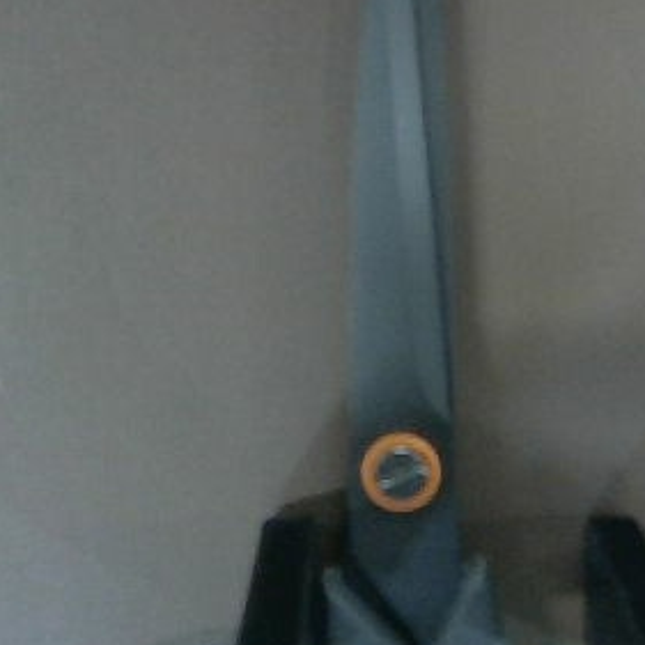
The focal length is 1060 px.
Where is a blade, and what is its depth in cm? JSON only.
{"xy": [407, 554], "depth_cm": 14.4}
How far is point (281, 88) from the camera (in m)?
0.145
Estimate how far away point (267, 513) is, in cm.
15.3
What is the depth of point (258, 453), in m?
0.152
